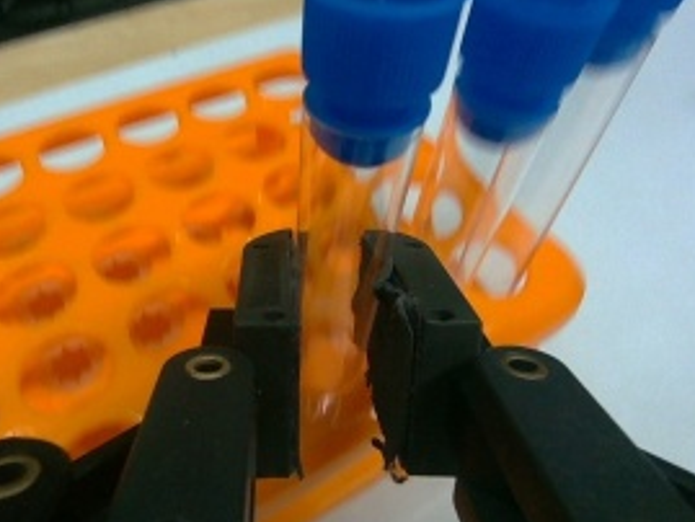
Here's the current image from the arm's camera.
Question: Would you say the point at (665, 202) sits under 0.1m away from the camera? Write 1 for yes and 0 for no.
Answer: 0

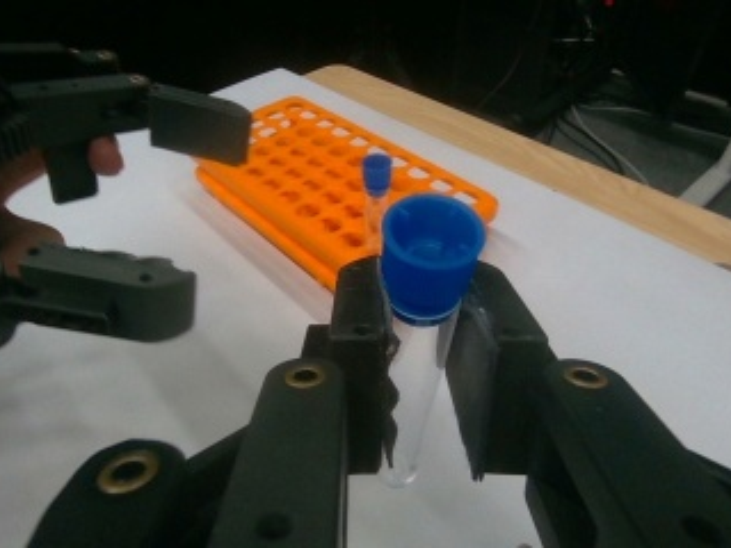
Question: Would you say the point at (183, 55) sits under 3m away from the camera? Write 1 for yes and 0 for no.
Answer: 1

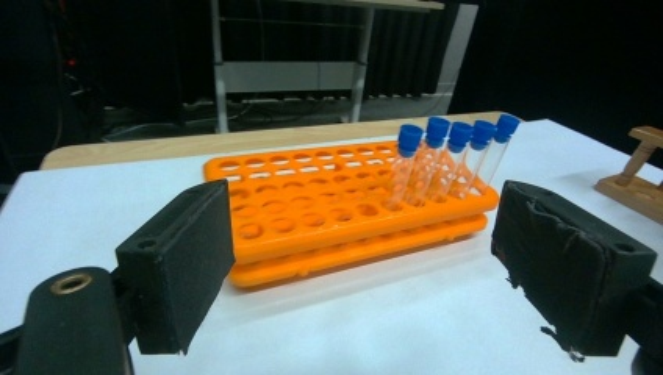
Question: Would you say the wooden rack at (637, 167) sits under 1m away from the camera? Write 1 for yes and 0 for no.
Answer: 1

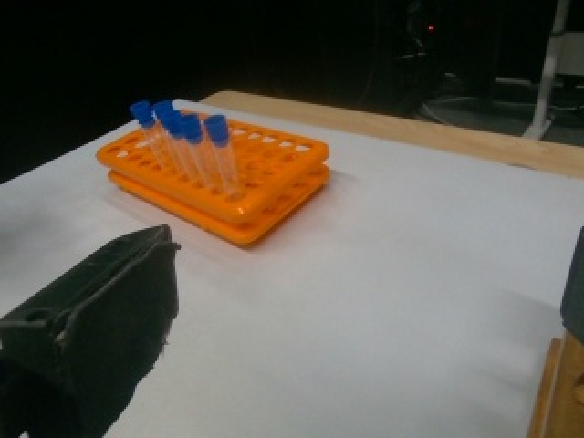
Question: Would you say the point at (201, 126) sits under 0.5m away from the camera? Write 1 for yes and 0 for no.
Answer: 1

